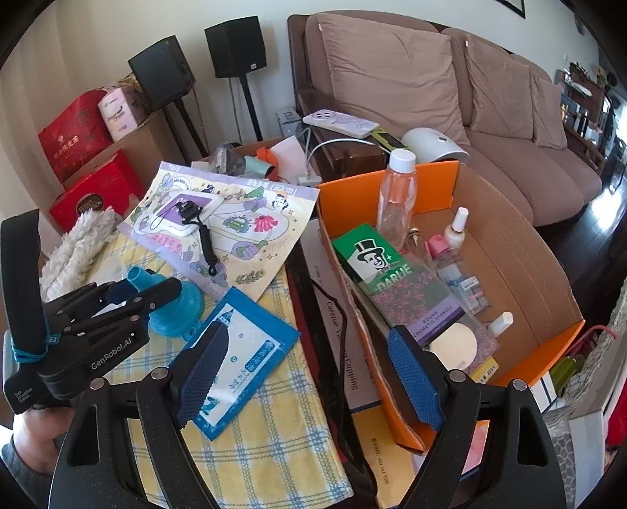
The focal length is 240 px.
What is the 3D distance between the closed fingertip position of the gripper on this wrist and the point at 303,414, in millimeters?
76

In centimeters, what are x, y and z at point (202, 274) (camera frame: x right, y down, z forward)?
(-10.5, 1.5, 22.5)

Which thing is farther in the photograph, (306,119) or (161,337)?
(306,119)

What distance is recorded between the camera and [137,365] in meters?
0.182

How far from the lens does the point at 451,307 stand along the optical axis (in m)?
0.209

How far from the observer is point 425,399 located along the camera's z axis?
0.067m

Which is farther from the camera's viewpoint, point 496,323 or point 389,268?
point 389,268

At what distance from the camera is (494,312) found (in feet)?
0.786

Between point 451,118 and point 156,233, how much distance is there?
0.969 m

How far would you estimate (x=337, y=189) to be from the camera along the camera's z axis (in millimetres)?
295

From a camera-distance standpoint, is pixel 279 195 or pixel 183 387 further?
pixel 279 195

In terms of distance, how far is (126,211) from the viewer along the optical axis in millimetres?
565

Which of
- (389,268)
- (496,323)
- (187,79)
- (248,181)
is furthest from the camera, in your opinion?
(187,79)

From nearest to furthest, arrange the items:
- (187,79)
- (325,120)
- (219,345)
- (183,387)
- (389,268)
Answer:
(183,387) → (219,345) → (389,268) → (325,120) → (187,79)

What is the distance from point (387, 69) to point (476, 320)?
0.792m

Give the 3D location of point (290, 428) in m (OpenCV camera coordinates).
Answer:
(-0.012, 0.120, 0.141)

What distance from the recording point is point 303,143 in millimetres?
753

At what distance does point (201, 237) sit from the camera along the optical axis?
23.2 cm

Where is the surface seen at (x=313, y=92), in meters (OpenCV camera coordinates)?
(0.024, -0.607, 0.721)

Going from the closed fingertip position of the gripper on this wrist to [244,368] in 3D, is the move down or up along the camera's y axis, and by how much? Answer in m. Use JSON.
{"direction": "down", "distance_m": 0.048}

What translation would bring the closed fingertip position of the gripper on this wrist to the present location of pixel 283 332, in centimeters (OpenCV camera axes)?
(-2.0, 2.1, 5.6)

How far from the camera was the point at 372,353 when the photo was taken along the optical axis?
0.530ft

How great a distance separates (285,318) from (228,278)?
68mm

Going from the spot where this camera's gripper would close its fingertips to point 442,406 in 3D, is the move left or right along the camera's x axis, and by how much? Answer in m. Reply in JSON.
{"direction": "right", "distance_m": 0.042}

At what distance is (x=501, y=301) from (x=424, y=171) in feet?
0.708

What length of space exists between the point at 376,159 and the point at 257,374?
0.363 m

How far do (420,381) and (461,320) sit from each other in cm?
16.9
